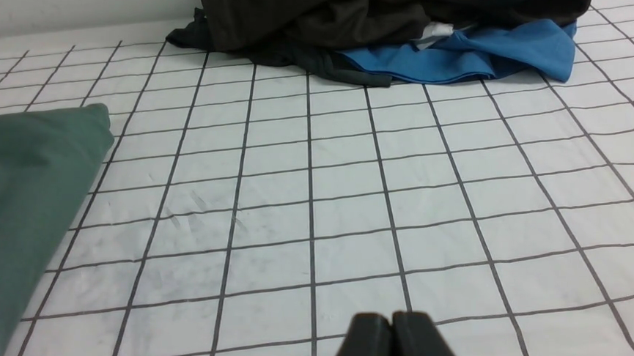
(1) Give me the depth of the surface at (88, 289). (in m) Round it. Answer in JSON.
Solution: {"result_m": 0.38}
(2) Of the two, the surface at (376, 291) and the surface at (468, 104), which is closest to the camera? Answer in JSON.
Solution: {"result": "surface at (376, 291)"}
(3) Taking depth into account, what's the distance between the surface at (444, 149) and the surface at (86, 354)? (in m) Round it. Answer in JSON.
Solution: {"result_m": 0.27}
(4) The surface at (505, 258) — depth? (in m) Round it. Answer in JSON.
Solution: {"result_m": 0.36}
